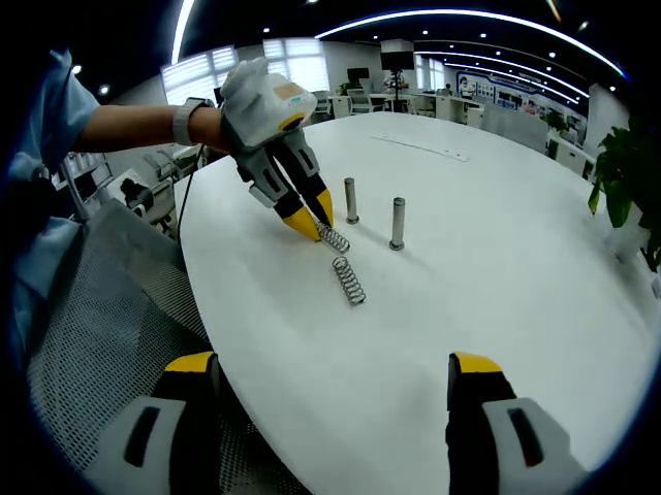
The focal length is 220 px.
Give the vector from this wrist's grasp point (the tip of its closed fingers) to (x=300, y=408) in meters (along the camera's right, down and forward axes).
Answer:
(-0.029, 0.051, 0.004)

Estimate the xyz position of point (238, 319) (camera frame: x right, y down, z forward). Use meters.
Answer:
(-0.095, 0.063, 0.194)

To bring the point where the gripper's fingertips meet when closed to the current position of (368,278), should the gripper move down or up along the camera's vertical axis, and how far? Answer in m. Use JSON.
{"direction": "up", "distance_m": 0.038}

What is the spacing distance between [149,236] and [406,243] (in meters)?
0.390

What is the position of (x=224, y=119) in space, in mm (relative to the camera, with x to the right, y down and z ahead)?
(-103, -128, 156)

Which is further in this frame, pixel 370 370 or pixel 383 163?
pixel 383 163

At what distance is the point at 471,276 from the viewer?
0.194 meters

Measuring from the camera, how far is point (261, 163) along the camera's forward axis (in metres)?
0.199

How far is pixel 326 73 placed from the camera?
391.0cm

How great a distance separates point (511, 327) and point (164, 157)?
12.681ft

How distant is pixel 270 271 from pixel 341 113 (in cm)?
395.4

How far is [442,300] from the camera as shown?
7.13 inches

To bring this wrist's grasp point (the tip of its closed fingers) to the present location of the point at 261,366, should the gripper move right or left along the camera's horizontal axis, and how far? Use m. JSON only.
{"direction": "left", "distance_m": 0.065}

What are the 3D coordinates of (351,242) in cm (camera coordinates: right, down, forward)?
(2.0, -1.4, 25.4)

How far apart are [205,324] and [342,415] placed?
0.530 ft

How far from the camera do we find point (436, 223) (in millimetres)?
262

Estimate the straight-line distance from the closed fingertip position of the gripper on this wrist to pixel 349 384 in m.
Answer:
0.038

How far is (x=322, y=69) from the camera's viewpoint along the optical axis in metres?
3.799

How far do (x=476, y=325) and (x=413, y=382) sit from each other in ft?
0.254

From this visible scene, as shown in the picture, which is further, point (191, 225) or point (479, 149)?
point (479, 149)

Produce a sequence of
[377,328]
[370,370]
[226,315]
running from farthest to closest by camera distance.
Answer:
[226,315] > [377,328] > [370,370]

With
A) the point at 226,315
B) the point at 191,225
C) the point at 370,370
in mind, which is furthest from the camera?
the point at 191,225

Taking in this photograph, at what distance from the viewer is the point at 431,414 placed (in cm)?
11.3

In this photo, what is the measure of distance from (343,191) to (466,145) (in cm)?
48.4

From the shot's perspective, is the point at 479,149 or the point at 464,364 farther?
the point at 479,149

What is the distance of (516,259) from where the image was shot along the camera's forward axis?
0.197 m

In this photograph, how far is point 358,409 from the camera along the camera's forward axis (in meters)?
0.125
